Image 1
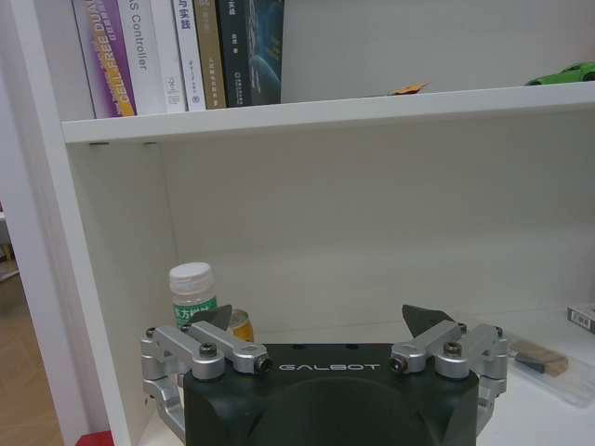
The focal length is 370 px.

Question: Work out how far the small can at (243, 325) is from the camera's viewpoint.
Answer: It's 46.6cm away.

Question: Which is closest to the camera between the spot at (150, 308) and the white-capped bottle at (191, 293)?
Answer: The white-capped bottle at (191, 293) is nearer the lens.

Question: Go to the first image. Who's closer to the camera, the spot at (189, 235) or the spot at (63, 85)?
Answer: Closer: the spot at (63, 85)

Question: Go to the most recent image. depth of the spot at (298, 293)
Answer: 60.6cm, roughly.

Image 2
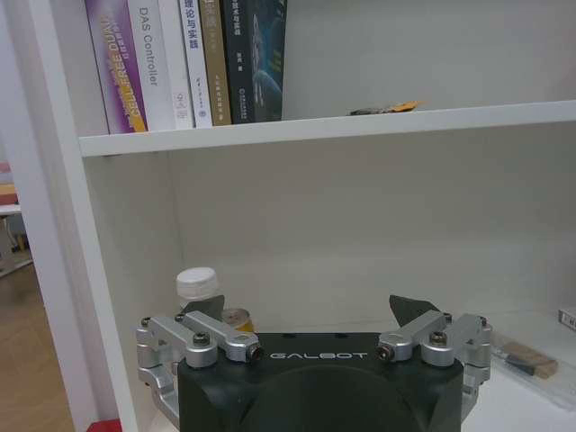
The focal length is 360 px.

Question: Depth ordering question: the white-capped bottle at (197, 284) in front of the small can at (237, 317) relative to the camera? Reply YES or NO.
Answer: YES

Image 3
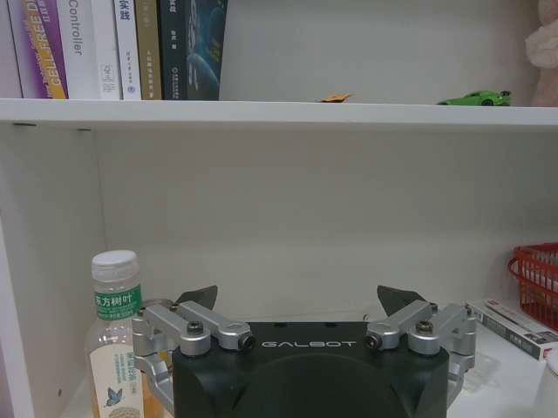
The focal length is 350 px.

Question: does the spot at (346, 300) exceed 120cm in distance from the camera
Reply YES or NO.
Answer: NO

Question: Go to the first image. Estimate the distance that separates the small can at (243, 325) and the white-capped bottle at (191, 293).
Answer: 14.9cm or so.

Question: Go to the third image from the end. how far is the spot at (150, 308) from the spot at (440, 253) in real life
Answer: They're about 44.4cm apart.

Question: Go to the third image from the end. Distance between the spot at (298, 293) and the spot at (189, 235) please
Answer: Around 19.9cm, point to point.

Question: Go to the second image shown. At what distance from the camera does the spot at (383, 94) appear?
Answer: Estimated at 54.2cm.

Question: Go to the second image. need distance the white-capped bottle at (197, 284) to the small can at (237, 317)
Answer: ~17.5cm

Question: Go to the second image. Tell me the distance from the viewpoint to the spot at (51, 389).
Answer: It's 165.4cm away.

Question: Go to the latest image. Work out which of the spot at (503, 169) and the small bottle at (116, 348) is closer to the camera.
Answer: The small bottle at (116, 348) is nearer.

